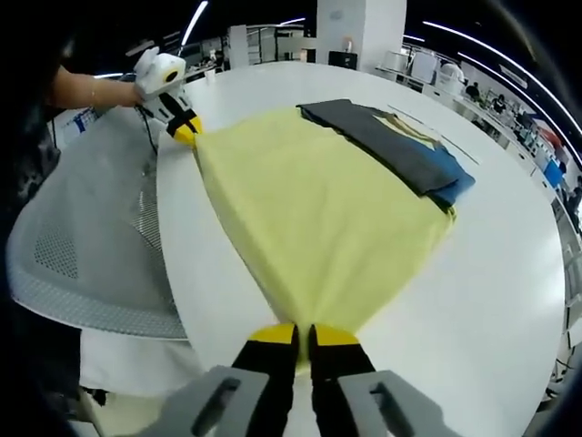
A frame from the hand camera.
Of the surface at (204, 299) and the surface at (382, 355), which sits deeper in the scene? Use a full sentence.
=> When the surface at (204, 299) and the surface at (382, 355) are compared by camera distance, the farther is the surface at (204, 299).
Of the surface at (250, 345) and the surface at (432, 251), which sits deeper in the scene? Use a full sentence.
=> When the surface at (250, 345) and the surface at (432, 251) are compared by camera distance, the farther is the surface at (432, 251).
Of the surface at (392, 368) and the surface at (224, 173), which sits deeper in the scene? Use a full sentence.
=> When the surface at (392, 368) and the surface at (224, 173) are compared by camera distance, the farther is the surface at (224, 173).
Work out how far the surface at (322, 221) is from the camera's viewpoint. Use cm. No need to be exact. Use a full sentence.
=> Looking through the camera, the surface at (322, 221) is about 17 cm away.
